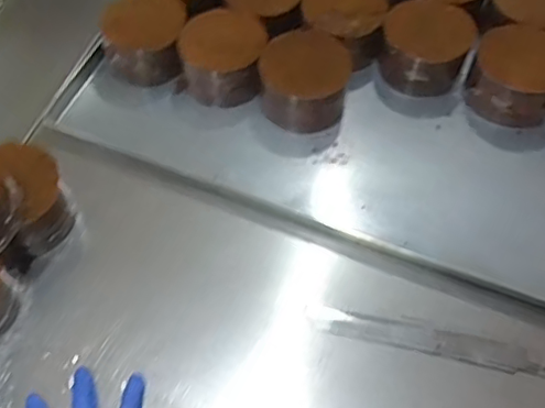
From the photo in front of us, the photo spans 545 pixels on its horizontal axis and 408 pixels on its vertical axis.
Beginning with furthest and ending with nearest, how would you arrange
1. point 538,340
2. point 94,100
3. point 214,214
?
point 94,100, point 214,214, point 538,340

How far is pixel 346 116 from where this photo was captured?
26.81 inches

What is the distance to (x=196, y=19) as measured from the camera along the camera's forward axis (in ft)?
2.240

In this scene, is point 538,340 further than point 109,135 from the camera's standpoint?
No

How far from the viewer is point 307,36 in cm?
64.6

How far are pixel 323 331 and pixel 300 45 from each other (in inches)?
11.40

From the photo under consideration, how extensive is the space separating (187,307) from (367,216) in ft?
0.644

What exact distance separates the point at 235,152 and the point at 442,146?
22.0 centimetres

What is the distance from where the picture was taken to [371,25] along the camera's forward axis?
68.6 cm

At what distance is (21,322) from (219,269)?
18.7 centimetres

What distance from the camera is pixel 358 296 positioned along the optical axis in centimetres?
57.1

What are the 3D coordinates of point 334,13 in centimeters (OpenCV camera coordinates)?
(7.1, -21.9, 71.5)

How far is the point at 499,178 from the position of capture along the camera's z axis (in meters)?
0.648

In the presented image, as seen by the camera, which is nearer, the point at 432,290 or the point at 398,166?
the point at 432,290

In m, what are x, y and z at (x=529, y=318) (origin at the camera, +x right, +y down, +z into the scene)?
(0.231, 0.103, 0.568)

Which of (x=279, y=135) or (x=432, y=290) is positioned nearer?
(x=432, y=290)

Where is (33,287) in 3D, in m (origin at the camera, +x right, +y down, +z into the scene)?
(-0.228, 0.080, 0.583)

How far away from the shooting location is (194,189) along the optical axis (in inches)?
24.51

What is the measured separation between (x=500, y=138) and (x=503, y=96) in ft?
0.154

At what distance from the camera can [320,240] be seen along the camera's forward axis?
0.598 metres

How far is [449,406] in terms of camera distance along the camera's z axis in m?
0.529

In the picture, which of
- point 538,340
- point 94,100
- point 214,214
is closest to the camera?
point 538,340

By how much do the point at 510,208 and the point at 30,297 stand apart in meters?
0.476
